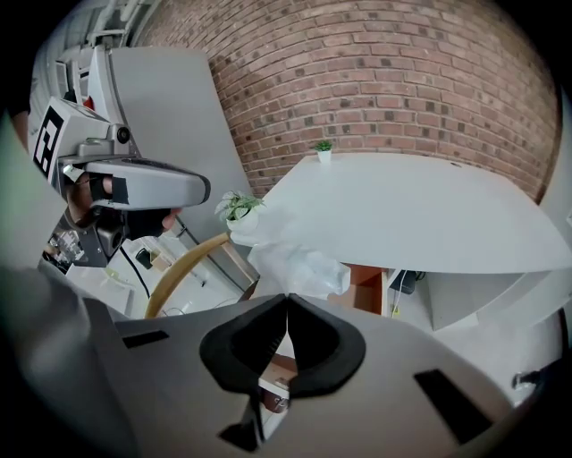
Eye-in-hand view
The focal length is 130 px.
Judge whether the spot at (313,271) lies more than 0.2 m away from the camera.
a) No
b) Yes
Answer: a) No
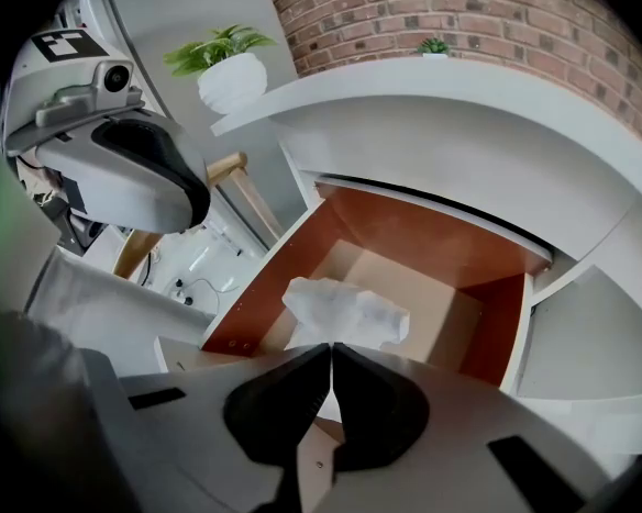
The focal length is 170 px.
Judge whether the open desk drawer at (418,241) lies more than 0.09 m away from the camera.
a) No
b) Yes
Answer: b) Yes
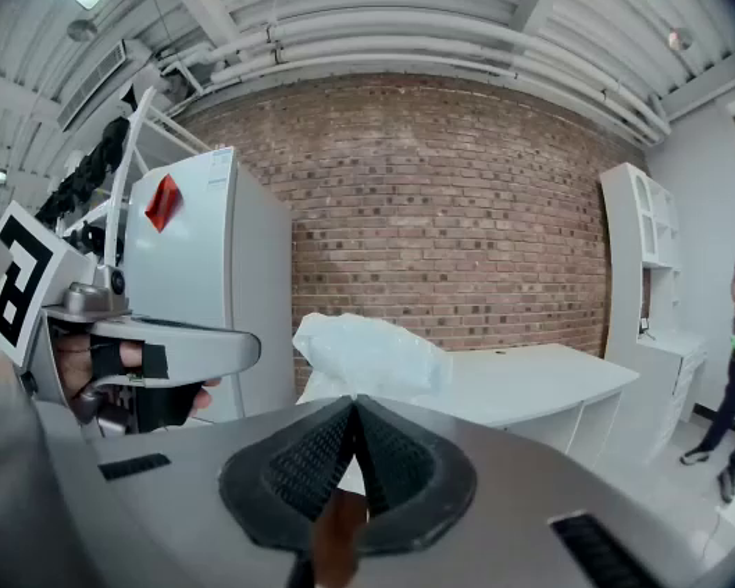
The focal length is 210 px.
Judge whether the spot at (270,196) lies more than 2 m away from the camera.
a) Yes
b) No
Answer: b) No
